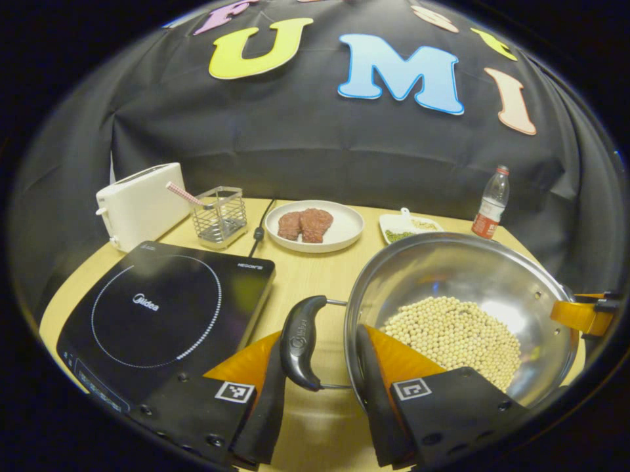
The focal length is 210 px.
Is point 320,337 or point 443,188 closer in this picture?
point 320,337

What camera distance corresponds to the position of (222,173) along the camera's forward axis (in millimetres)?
597

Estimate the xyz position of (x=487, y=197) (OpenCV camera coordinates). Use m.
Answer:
(0.399, -0.104, 0.358)

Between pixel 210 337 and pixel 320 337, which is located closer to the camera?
pixel 210 337

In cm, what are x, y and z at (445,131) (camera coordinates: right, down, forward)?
(36.1, -33.6, 43.4)

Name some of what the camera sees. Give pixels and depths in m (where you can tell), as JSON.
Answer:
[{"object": "small wire-mesh basket", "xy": [220, 216]}, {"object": "flat black induction cooktop", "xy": [162, 314], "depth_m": 0.178}, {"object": "white toaster", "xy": [139, 204]}, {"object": "large round stainless-steel pot", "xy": [457, 276], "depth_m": 0.226}]

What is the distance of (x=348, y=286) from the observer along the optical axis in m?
0.32

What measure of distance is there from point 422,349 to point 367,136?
1.789 ft

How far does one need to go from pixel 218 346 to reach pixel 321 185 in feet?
1.71

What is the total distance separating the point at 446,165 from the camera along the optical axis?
484 millimetres

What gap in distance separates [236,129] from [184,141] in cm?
20.8

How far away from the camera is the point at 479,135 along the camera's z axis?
0.41m

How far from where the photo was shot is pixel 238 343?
16.9 centimetres

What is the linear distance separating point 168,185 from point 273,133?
343mm

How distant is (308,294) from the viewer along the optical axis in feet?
0.99

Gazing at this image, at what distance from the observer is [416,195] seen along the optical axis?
0.55 metres

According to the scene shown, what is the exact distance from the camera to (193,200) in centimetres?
35.4
